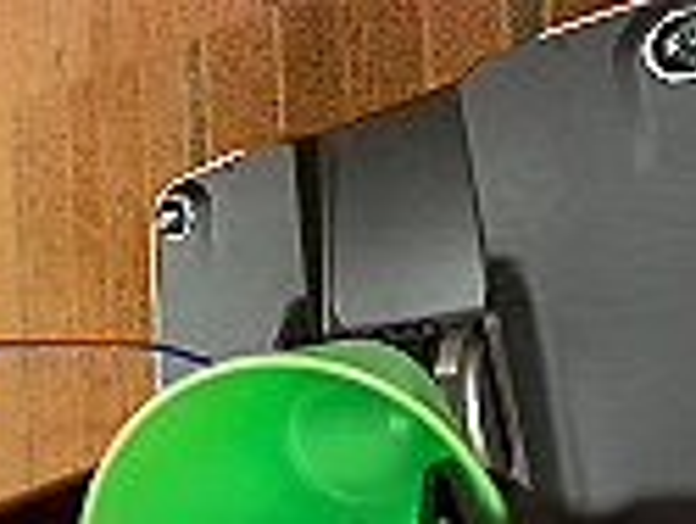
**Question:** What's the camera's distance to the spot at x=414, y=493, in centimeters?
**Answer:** 16 cm.

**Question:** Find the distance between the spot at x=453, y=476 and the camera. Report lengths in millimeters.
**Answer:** 104 mm.

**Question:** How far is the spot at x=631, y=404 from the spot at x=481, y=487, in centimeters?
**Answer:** 31 cm.

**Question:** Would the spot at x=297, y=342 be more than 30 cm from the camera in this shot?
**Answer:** Yes.

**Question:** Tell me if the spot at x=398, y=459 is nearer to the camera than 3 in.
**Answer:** No.

